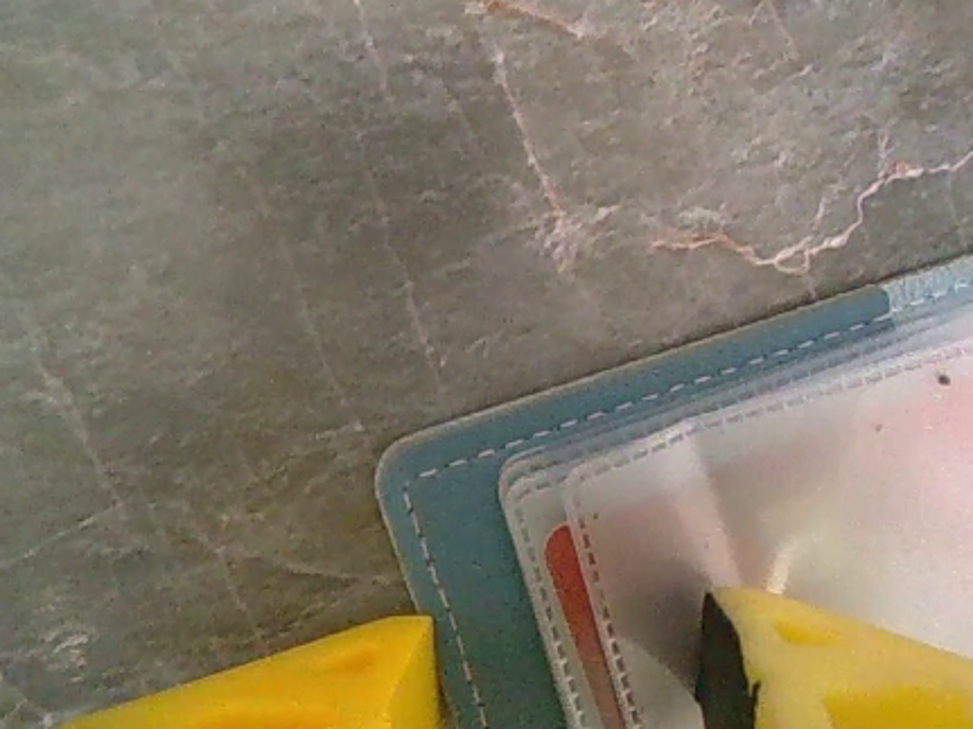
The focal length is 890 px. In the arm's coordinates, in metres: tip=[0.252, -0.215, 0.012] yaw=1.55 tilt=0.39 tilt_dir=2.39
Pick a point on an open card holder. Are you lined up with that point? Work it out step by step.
Open card holder: pixel (443, 520)
Spot straight below the gripper: (569, 631)
Offset right in the image ~ -0.012 m
Offset up in the image ~ 0.013 m
Image right, in the arm's axes = (cos(yaw), sin(yaw)) = (cos(1.55), sin(1.55)) = (0.021, 1.000)
Image up, in the arm's axes = (-sin(yaw), cos(yaw)) = (-1.000, 0.021)
Move = offset right * image right + offset up * image up = -0.012 * (0.021, 1.000) + 0.013 * (-1.000, 0.021) = (-0.013, -0.012) m
Goal = tip + move = (0.252, -0.215) + (-0.013, -0.012) = (0.239, -0.227) m
Distance to move = sqrt((-0.013)**2 + (-0.012)**2) = 0.018 m
Lined up (within 0.02 m)? 0.018 < 0.02, so yes
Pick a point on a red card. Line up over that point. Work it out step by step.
Red card: pixel (567, 587)
Spot straight below the gripper: (569, 631)
Offset right in the image ~ 0.000 m
Offset up in the image ~ 0.005 m
Image right, in the arm's axes = (cos(yaw), sin(yaw)) = (cos(1.55), sin(1.55)) = (0.021, 1.000)
Image up, in the arm's axes = (-sin(yaw), cos(yaw)) = (-1.000, 0.021)
Move = offset right * image right + offset up * image up = 0.000 * (0.021, 1.000) + 0.005 * (-1.000, 0.021) = (-0.005, 0.000) m
Goal = tip + move = (0.252, -0.215) + (-0.005, 0.000) = (0.247, -0.215) m
Distance to move = sqrt((-0.005)**2 + 0.000**2) = 0.005 m
Lined up before moving (within 0.02 m)? 0.005 < 0.02, so yes
